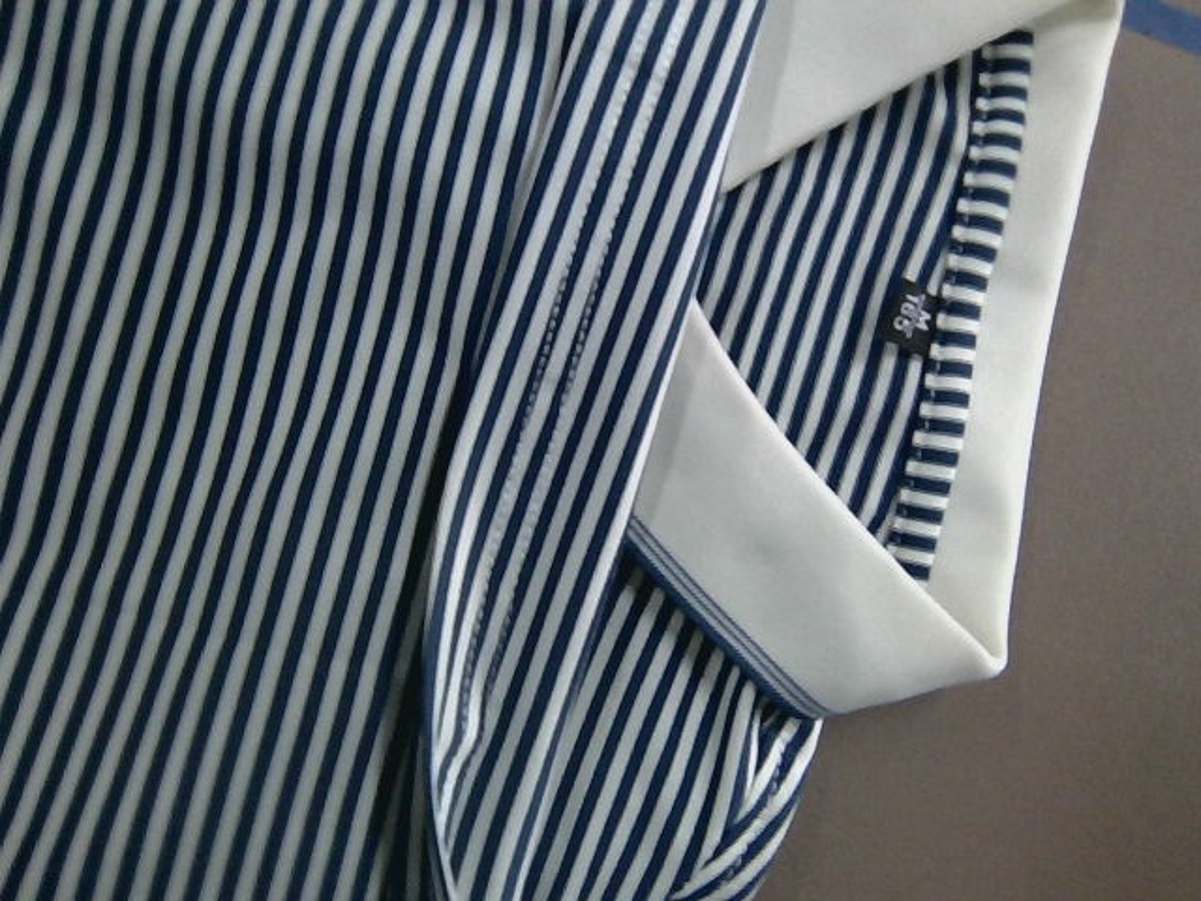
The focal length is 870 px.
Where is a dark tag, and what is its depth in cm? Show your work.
Pixel: (911, 310)
Edges: (900, 346), (920, 287)
Size in the image = sqrt((920 - 900)^2 + (346 - 287)^2) = 62 px
True size: about 1.4 cm
Distance = focal length * true size / size in the image = 870 * 1.4 / 62 = 19.6 cm
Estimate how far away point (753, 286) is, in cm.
19.2
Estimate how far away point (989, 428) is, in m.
0.198
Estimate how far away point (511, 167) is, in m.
0.183
